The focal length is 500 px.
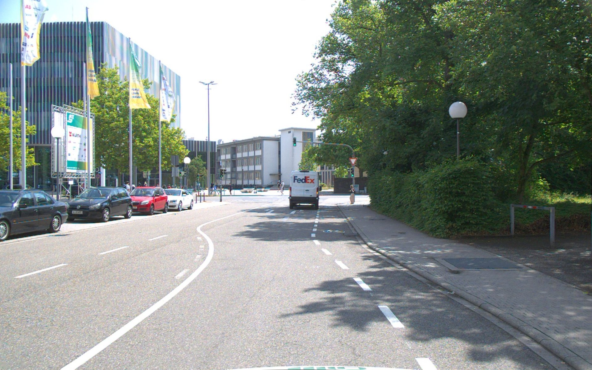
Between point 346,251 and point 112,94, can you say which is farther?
point 112,94

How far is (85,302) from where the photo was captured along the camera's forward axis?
255 inches

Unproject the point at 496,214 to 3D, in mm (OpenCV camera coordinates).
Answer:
(6123, 974, 15544)

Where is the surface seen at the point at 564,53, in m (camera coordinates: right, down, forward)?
(6.49, -3.00, 12.25)

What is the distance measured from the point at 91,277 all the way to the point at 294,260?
13.1 feet

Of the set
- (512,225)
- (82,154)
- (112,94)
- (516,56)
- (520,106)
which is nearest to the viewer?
(516,56)

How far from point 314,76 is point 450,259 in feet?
88.5

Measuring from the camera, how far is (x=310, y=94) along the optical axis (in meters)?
39.3

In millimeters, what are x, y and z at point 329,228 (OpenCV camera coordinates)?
(1048, 1651, 18507)

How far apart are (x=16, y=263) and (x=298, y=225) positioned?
11.4 m

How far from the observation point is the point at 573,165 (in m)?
19.7

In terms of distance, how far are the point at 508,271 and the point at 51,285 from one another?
296 inches

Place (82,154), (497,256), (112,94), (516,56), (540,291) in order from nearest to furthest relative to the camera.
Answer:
(540,291)
(497,256)
(516,56)
(82,154)
(112,94)

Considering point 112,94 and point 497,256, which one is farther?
point 112,94

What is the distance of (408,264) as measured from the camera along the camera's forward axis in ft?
31.9

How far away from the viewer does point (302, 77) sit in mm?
35089

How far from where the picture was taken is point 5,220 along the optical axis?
1425 centimetres

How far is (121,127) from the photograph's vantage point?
44263mm

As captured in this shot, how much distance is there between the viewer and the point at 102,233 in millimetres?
16878

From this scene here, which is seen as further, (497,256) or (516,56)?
(516,56)

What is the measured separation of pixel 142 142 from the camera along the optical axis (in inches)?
1843

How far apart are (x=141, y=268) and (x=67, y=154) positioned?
1927cm

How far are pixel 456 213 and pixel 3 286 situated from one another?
1131 centimetres
